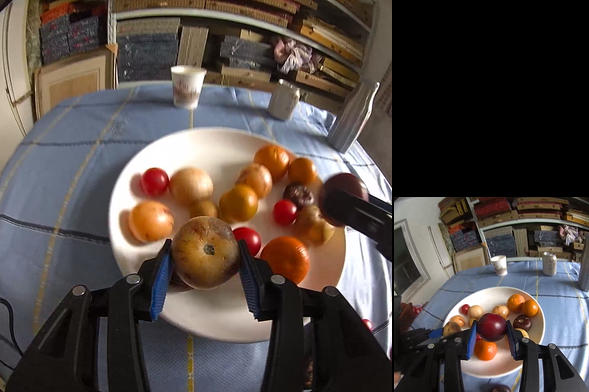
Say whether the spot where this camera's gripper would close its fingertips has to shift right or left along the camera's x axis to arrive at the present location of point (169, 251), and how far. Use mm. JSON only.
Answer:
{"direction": "left", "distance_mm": 22}

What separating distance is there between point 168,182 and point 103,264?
4.22 inches

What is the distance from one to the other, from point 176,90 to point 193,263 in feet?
1.134

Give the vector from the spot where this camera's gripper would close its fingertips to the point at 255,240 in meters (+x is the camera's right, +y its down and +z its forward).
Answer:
(0.044, 0.001, 0.019)

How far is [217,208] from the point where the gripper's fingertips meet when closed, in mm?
51

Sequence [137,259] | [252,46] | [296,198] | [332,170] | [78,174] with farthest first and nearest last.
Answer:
[252,46] → [332,170] → [78,174] → [296,198] → [137,259]

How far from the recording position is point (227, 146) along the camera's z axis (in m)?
0.253

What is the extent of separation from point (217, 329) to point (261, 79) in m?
1.347

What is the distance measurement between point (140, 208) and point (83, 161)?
0.163 m

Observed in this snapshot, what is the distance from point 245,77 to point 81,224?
4.117ft

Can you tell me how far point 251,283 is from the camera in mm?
78

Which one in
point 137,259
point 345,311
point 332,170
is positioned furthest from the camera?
point 332,170

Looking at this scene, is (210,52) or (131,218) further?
(210,52)

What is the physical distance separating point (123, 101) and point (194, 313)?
1.424ft

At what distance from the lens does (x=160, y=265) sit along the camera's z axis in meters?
0.090

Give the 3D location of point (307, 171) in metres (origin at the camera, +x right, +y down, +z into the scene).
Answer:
(0.137, -0.031, 0.198)

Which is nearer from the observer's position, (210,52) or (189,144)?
(189,144)

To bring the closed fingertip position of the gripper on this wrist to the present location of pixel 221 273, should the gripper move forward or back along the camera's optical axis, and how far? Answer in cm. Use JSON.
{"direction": "back", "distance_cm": 3.5}

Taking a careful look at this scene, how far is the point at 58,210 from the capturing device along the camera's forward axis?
0.183 meters

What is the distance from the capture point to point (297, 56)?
2.649ft

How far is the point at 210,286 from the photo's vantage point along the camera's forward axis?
9.5cm

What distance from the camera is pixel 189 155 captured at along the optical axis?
0.236m

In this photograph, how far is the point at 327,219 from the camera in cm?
10.1

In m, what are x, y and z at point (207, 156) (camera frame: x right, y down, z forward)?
(0.015, -0.053, 0.245)

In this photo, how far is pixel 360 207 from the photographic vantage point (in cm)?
7.5

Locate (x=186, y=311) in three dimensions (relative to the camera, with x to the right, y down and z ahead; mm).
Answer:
(-8, 84, 116)

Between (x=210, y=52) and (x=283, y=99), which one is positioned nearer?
(x=283, y=99)
